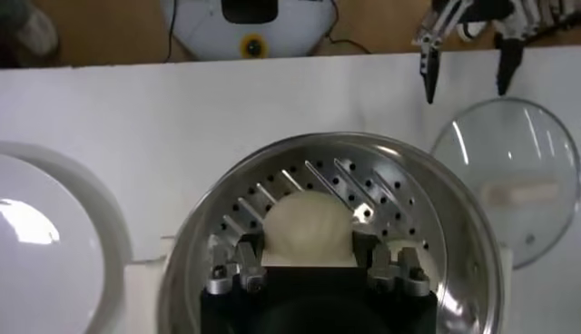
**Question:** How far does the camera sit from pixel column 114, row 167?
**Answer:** 41.8cm

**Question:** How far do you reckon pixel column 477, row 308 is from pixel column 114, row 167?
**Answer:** 47.1cm

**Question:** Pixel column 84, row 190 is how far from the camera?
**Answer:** 41.4cm

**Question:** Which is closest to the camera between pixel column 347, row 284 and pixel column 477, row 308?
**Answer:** Pixel column 347, row 284

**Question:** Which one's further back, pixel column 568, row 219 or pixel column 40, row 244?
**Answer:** Pixel column 568, row 219

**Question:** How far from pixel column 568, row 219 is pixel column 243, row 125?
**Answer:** 57.4cm

